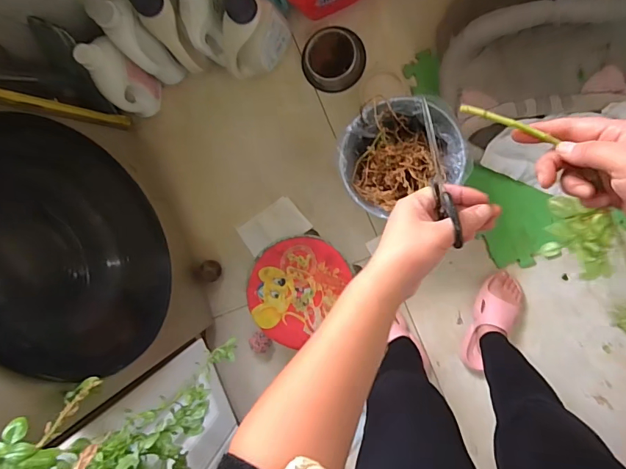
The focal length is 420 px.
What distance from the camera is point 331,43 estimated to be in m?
1.071

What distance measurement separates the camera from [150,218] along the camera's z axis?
104.4 cm

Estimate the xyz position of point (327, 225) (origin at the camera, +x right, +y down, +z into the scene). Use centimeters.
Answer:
(4.3, -2.8, 120.3)

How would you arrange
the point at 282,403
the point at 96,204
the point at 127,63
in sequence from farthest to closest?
the point at 127,63
the point at 96,204
the point at 282,403

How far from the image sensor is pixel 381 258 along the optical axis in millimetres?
357

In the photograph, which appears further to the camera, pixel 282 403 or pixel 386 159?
pixel 386 159

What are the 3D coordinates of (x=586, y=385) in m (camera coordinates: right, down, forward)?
(0.723, 0.396, 1.111)

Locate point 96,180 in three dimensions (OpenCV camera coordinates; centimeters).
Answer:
(-48.7, -12.4, 96.9)

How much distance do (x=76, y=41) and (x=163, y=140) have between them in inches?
13.51

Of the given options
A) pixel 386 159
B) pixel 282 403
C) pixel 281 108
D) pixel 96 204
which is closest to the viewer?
pixel 282 403

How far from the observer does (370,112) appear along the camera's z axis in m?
0.879

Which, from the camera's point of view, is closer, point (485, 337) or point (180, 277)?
point (485, 337)

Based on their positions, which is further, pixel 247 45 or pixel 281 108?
pixel 281 108

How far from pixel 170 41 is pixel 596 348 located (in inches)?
53.66

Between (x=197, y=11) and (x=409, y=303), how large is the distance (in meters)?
0.905

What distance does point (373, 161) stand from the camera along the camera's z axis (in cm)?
93.7

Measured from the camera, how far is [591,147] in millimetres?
286

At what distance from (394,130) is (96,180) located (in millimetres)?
683

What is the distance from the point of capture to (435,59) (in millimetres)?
1086

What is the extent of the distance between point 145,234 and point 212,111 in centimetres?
44.5

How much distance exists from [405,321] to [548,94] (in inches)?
26.55

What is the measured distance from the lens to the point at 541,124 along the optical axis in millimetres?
318

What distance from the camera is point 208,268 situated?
1.188 metres
